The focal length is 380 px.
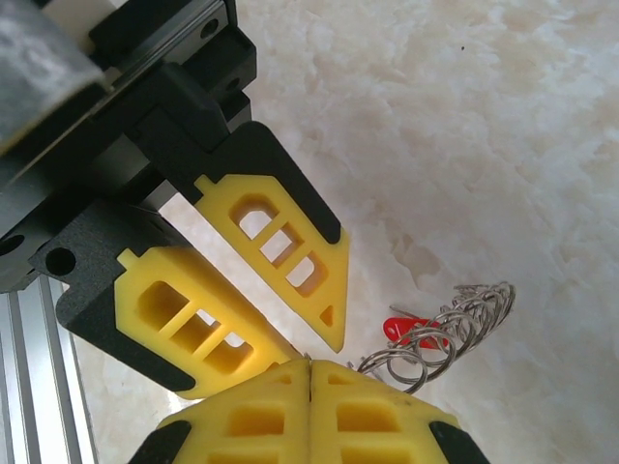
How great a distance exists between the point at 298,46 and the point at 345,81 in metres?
0.074

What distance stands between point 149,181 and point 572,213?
310 millimetres

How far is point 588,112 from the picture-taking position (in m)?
0.325

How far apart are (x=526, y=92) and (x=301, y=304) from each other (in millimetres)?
344

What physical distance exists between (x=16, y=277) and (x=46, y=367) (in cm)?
26.5

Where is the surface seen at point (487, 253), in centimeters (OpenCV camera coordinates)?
(13.7, 1.4, 29.1)

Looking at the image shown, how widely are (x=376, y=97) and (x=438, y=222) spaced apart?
0.141 m

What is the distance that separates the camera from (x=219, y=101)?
12.3 centimetres

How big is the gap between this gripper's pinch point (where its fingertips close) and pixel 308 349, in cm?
19.5

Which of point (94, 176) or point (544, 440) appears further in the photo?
point (544, 440)

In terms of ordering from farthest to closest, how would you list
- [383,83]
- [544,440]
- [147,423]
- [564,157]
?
1. [383,83]
2. [564,157]
3. [147,423]
4. [544,440]

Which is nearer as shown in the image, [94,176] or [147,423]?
[94,176]

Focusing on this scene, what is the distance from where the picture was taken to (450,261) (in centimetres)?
29.3

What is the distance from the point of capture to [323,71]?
1.265 feet

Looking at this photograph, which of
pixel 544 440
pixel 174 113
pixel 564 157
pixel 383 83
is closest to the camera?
pixel 174 113

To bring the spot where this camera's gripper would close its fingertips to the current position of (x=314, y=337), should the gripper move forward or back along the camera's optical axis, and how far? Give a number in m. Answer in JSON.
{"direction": "forward", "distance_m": 0.191}

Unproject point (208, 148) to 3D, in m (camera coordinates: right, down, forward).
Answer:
(-0.024, -0.021, 0.090)

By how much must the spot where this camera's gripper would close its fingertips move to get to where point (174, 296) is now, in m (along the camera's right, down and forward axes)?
(-0.038, -0.019, 0.011)

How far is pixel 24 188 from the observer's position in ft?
0.264

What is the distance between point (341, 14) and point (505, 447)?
42.7cm

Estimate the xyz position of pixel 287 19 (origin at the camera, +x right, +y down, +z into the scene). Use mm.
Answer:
(-25, -242, 423)

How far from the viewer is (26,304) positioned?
329mm

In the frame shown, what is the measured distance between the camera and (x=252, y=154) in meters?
0.094

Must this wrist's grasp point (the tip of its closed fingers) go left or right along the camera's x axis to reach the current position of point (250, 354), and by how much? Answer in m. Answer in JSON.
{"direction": "left", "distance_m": 0.017}

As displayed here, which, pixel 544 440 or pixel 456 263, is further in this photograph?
pixel 456 263

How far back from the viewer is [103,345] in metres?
0.090

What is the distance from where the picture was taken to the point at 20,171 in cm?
7.8
